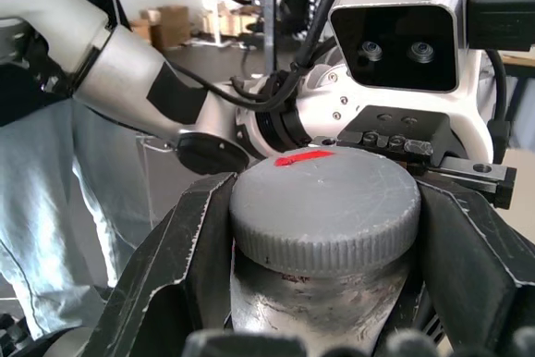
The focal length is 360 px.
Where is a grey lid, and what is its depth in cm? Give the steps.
Pixel: (335, 215)
Endpoints: (230, 211), (419, 211)
Apparent size = 419 - 230 = 189 px
Physical size ≈ 4.3 cm
Distance from the camera = focal length * physical size / apparent size = 360 * 4.3 / 189 = 8.2 cm
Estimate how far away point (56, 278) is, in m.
0.882
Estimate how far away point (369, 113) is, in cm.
15.1
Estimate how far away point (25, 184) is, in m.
0.778
